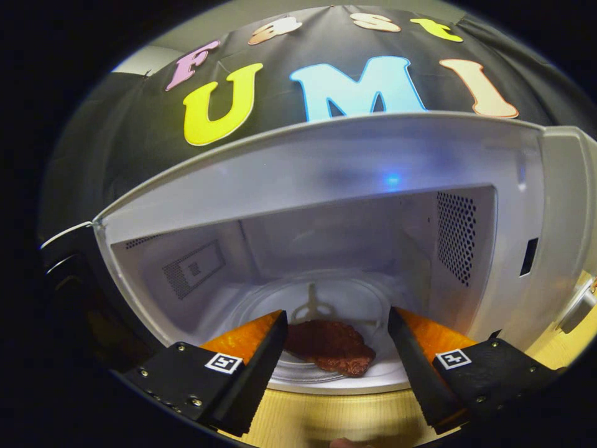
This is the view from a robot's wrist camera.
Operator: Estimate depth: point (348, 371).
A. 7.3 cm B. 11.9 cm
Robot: B. 11.9 cm
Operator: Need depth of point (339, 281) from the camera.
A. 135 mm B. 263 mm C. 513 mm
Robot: B. 263 mm
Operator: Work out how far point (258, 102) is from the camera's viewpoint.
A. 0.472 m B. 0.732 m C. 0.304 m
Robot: A. 0.472 m
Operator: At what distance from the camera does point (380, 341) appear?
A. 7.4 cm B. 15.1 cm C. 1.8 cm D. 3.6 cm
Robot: B. 15.1 cm
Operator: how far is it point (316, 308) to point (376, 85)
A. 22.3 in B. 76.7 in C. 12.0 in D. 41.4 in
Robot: A. 22.3 in
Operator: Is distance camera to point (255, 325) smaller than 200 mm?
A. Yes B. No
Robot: A. Yes
